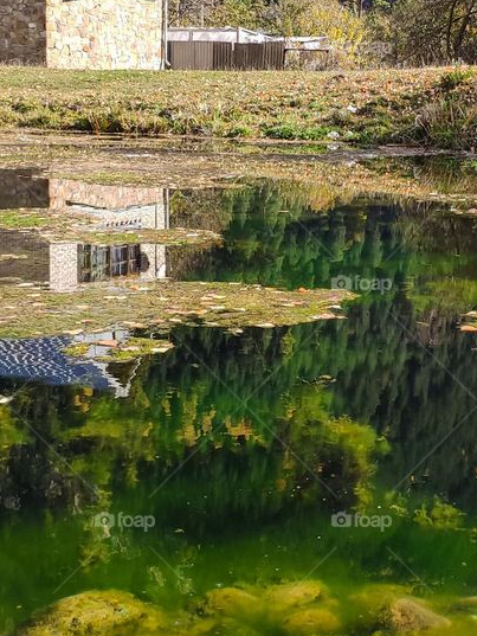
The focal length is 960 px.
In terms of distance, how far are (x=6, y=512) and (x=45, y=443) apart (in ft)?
1.87

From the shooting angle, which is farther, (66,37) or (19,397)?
(66,37)

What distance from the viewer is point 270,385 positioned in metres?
4.54

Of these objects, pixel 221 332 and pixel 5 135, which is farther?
pixel 5 135

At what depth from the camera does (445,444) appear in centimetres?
390

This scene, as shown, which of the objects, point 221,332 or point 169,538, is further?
point 221,332

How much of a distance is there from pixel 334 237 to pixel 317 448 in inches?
182

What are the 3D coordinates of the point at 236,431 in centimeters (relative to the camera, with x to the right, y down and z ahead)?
(0, 45, 399)

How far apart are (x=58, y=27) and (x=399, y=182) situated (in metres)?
17.2

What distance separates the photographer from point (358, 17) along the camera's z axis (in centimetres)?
7151

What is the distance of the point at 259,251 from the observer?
7.61 metres

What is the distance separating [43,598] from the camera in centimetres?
284

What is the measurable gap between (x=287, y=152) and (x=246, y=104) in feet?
9.48

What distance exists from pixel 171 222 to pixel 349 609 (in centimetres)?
633

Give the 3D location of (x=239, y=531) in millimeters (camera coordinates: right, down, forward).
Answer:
(11, 679, 3221)

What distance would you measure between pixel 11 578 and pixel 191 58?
34.8m

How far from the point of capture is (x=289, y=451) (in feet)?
12.6

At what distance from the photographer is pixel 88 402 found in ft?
14.1

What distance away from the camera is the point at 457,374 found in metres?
4.64

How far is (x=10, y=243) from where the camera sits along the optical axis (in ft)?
25.4

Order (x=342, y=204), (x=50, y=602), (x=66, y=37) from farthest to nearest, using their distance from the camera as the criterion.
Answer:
(x=66, y=37), (x=342, y=204), (x=50, y=602)

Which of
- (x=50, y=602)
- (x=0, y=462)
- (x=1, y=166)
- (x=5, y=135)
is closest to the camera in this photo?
(x=50, y=602)

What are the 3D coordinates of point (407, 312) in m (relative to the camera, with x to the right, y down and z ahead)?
(1.02, -0.04, 5.79)
